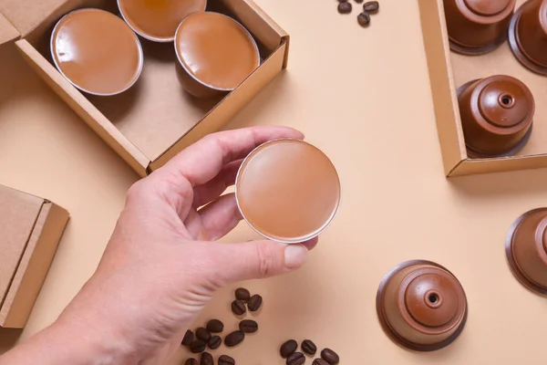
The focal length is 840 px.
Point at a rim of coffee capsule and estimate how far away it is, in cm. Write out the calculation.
Location: (307, 235)
Edges: (247, 155), (324, 231)
Span in pixels = √((324 - 247)² + (231 - 155)²) = 108 px
Actual span ≈ 5.2 cm
Depth = focal length · actual span / span in pixels = 840 · 5.2 / 108 = 40.4 cm
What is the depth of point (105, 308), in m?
0.382
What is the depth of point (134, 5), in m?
0.497
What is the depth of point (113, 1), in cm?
50.7
